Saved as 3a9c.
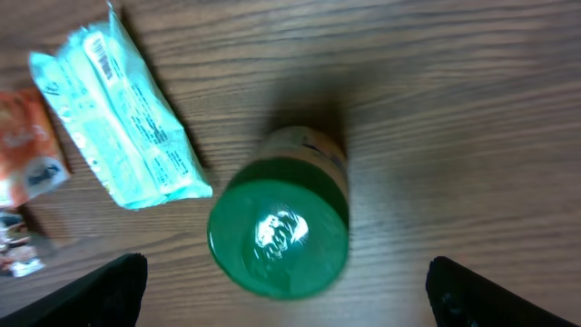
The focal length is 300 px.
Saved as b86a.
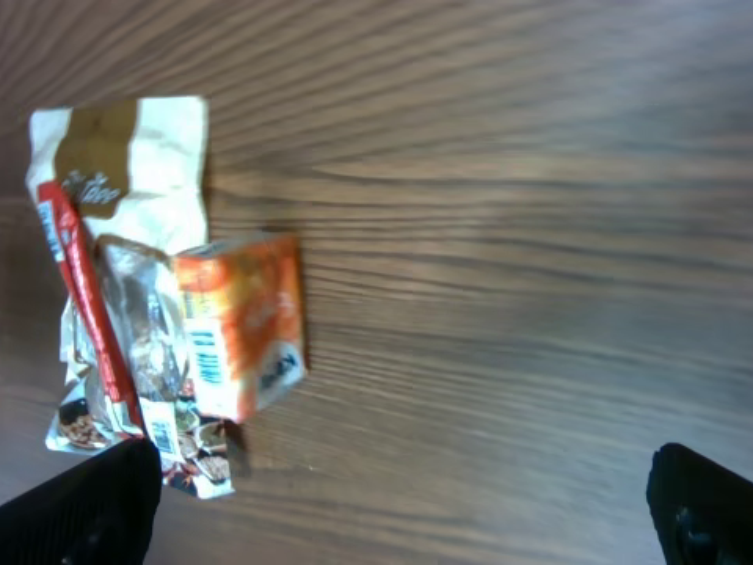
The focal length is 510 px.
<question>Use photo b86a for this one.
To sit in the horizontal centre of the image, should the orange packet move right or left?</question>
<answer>Right.</answer>
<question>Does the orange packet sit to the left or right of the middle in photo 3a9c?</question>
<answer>Left.</answer>
